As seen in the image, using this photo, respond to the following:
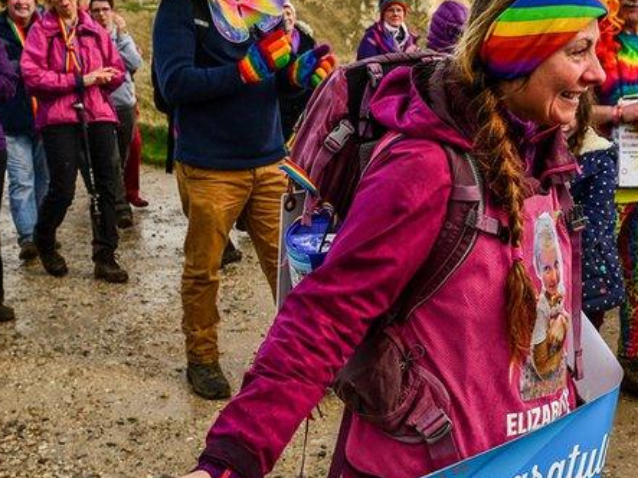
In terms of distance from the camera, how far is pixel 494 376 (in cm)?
192

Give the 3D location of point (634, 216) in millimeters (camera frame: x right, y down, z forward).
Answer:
(1701, -124, 4894)

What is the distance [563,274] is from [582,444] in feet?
1.25

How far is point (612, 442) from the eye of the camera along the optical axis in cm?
454

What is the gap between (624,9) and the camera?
461cm

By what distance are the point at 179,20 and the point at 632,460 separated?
3.06 meters

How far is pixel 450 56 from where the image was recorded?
79.1 inches

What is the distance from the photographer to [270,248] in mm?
5060

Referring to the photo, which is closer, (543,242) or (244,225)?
(543,242)

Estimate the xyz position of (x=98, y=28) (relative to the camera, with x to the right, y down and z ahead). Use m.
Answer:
(-1.64, -1.58, 7.35)

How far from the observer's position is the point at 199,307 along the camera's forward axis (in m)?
5.03

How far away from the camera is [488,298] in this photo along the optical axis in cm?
189

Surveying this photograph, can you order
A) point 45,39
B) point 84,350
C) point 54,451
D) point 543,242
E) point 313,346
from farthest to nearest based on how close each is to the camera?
point 45,39
point 84,350
point 54,451
point 543,242
point 313,346

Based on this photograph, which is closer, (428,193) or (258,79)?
(428,193)

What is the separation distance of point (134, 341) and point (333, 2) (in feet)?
54.4

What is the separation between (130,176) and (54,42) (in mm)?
2773

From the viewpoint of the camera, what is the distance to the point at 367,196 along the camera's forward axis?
5.84ft

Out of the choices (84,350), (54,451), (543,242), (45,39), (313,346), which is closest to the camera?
(313,346)

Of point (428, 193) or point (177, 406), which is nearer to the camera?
point (428, 193)

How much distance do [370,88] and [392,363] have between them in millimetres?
602

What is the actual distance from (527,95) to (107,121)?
575cm

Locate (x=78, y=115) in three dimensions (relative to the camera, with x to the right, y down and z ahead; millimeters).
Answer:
(-1736, -892, 7115)

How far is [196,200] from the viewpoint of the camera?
4866 mm
